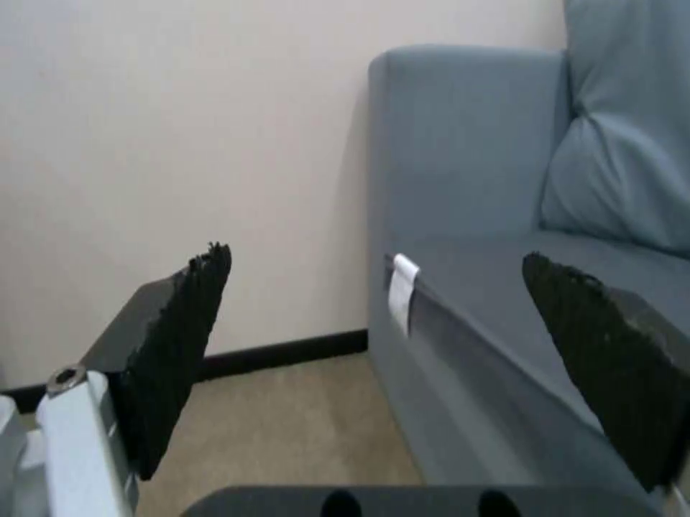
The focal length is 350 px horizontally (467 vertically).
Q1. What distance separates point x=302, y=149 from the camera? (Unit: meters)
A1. 0.822 meters

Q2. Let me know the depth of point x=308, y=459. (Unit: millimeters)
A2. 677 millimeters

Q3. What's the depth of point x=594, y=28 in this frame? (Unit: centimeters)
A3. 71.3 centimeters

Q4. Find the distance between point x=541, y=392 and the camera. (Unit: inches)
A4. 12.0 inches

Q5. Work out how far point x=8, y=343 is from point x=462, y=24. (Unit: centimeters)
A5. 115.6 centimeters

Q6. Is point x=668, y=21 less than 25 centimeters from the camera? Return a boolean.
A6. false

